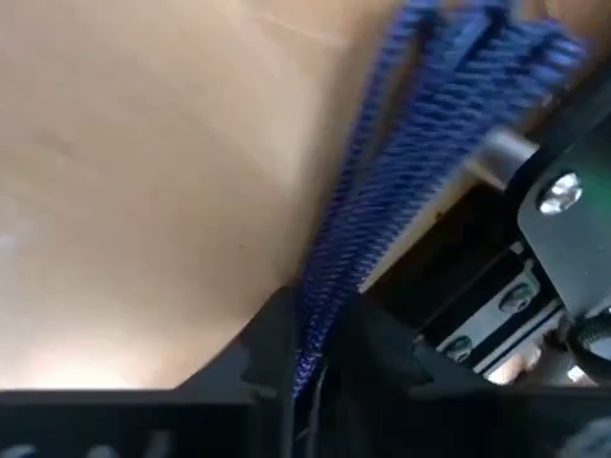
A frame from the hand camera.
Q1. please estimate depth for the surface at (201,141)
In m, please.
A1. 0.084 m

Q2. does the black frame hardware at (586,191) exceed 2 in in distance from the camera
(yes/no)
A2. Yes

